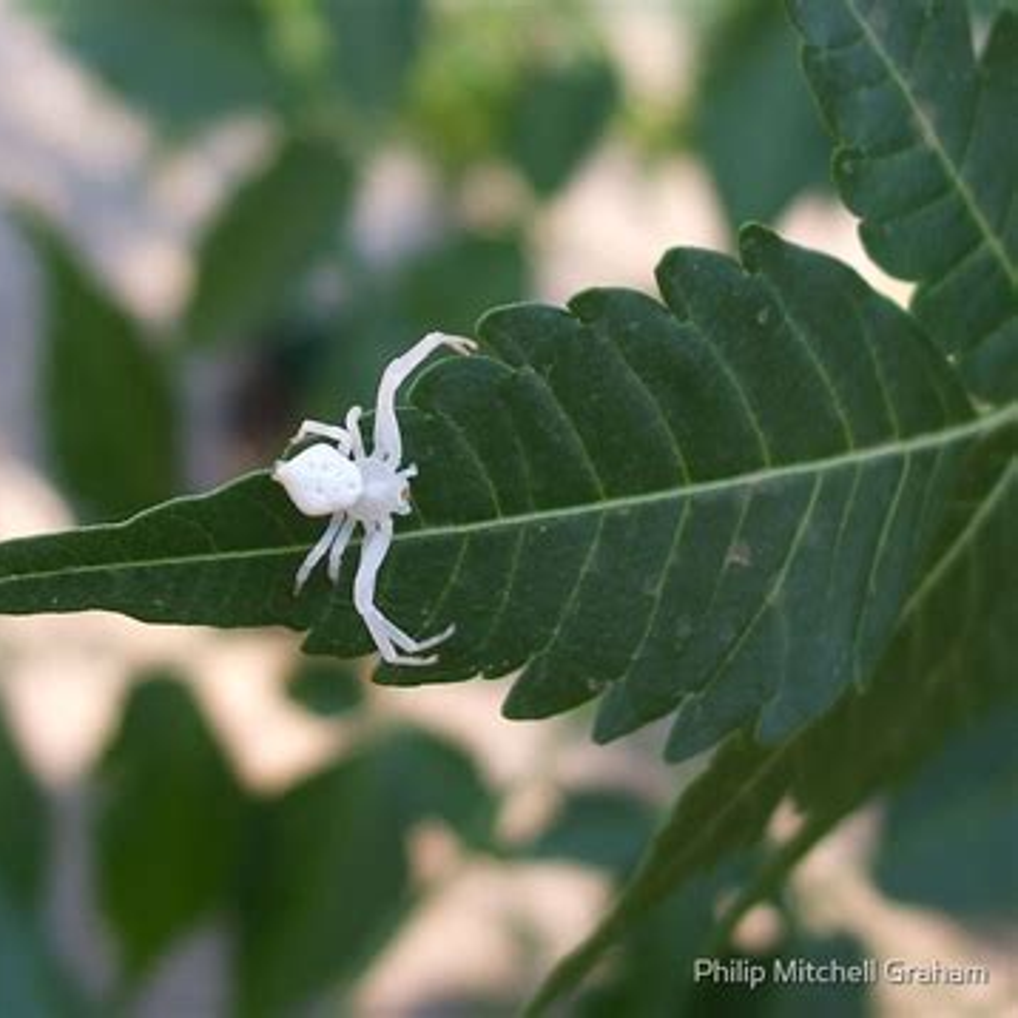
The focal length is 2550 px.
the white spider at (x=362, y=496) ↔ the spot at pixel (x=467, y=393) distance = 1 centimeter.
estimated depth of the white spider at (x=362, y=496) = 12 centimeters.
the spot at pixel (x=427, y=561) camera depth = 11 centimeters.
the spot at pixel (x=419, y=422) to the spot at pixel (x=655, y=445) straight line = 1 centimeter.
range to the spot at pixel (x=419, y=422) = 12 centimeters.
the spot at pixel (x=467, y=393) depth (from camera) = 11 centimeters.
